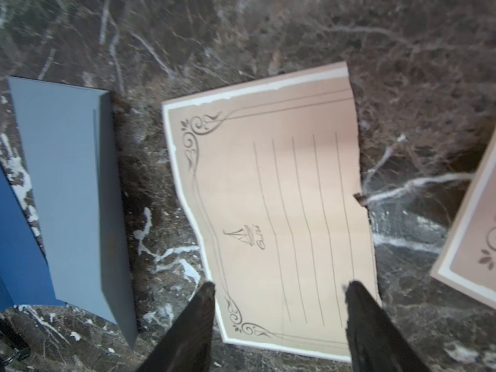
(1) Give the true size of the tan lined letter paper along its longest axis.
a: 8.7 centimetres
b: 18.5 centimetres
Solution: b
